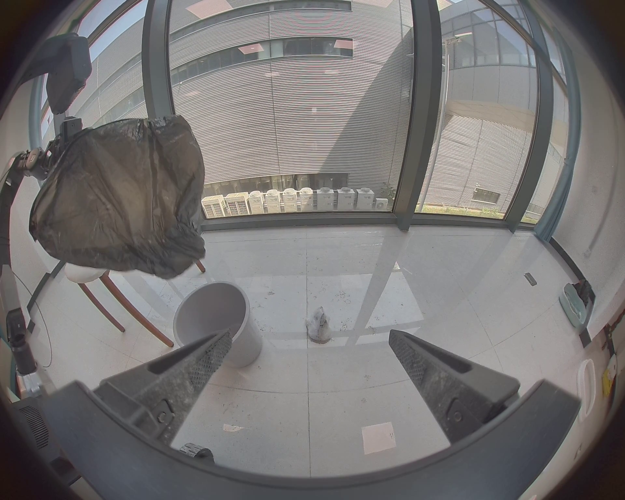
1. Find the depth of point [247, 258]. Reply in plain English.
Point [247, 258] lies at roughly 89.9 cm from the camera.
2. Based on this photo, what's the distance between point [393, 246] and point [260, 193]? Reply in plain English.
The actual distance between point [393, 246] and point [260, 193] is close to 89.6 cm.
3. Estimate depth: point [393, 246]. Reply in plain English.
The estimated depth of point [393, 246] from the camera is 94.8 cm.
